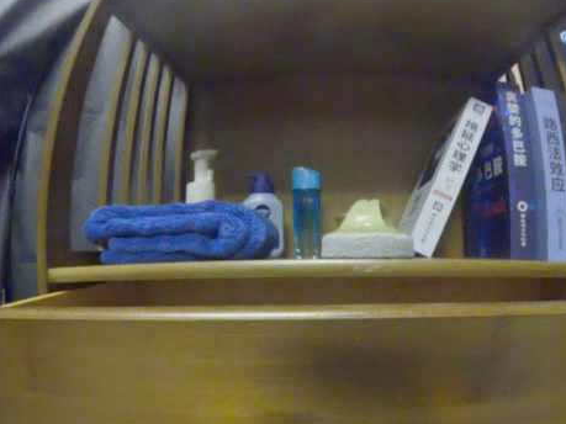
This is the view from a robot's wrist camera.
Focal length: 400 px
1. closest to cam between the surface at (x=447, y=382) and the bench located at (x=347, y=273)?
the surface at (x=447, y=382)
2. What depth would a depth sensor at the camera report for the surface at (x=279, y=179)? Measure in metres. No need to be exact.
around 0.67 m
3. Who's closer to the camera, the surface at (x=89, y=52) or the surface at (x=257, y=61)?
the surface at (x=89, y=52)
